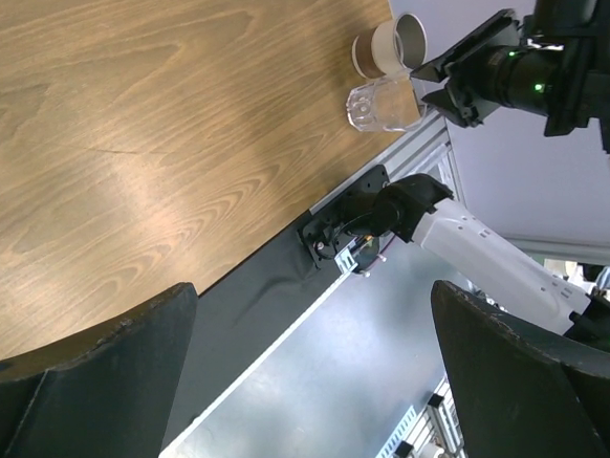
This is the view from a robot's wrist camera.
distance from camera to the shiny metal cup at (x=389, y=43), in meters? Leave out the unit.
0.570
Check the photo: how much farther is pixel (x=376, y=255) than pixel (x=53, y=49), in meters? Leave out the unit.
0.302
Please tell me whether pixel (x=562, y=266) or pixel (x=27, y=160) is farther from the camera.
pixel (x=562, y=266)
